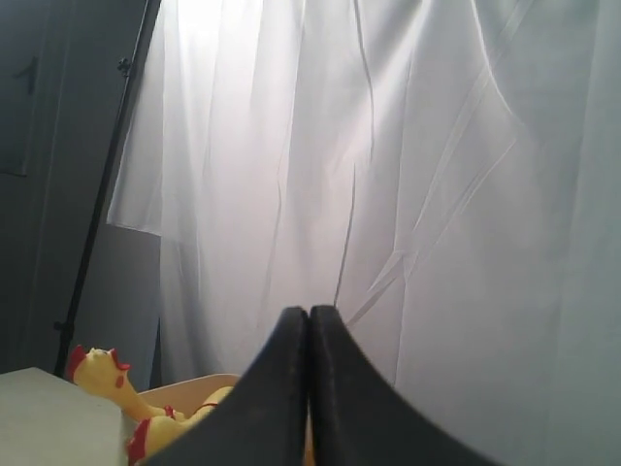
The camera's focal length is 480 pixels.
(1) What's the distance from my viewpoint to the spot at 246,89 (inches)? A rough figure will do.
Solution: 43 in
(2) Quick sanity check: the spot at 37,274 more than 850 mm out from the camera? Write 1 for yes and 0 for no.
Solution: 1
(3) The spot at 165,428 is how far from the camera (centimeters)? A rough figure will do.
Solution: 46 cm
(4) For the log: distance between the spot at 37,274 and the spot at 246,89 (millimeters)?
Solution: 1218 mm
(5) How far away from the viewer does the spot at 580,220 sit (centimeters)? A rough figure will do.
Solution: 75 cm
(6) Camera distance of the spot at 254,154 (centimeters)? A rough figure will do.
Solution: 105 cm
